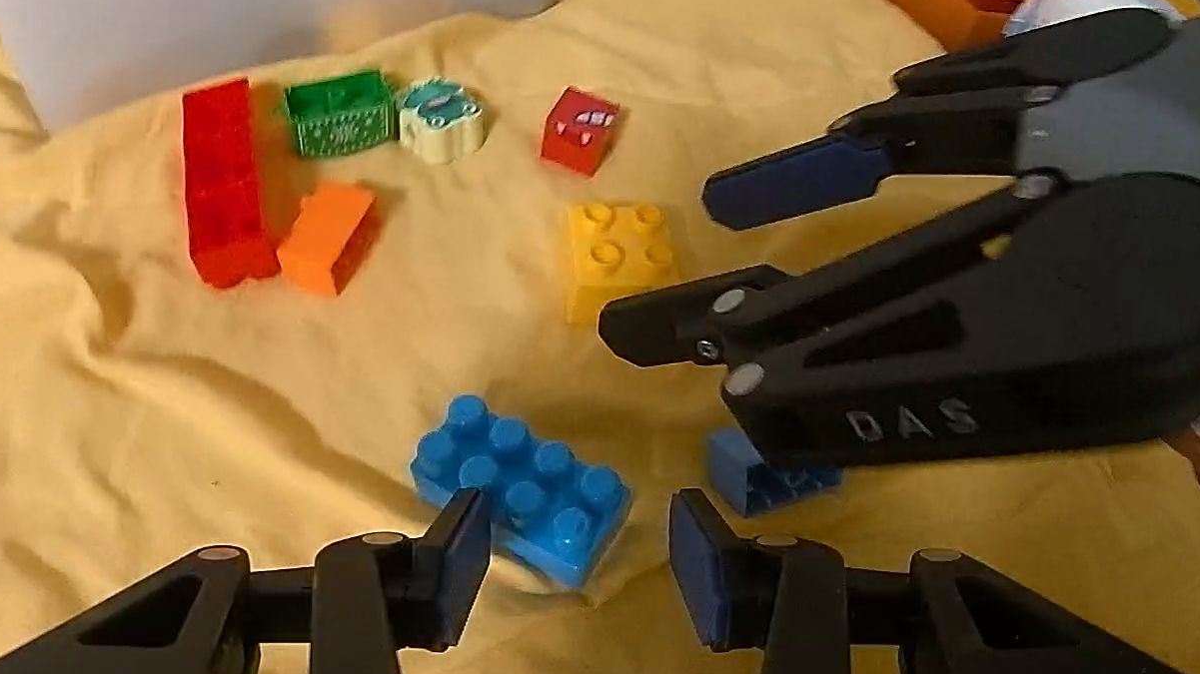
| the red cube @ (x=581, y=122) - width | 0.9 in. |
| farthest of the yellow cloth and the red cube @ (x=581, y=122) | The red cube. |
